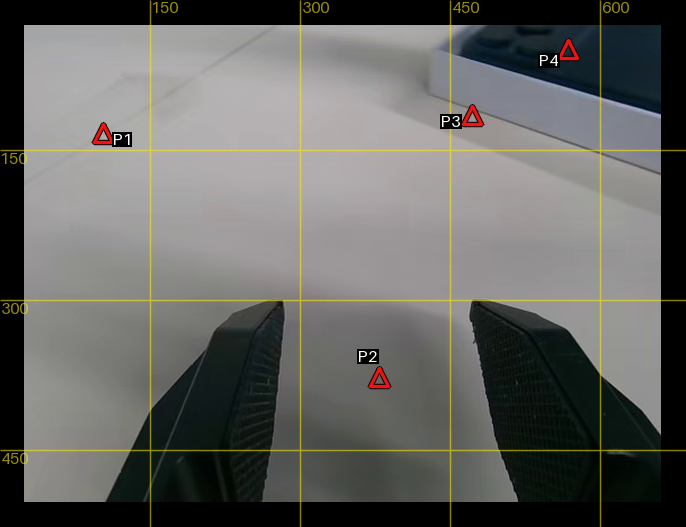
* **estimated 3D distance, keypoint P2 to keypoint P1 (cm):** 16
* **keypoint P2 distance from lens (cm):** 10
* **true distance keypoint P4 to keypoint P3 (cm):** 4
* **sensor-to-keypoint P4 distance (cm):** 17
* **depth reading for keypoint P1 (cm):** 19
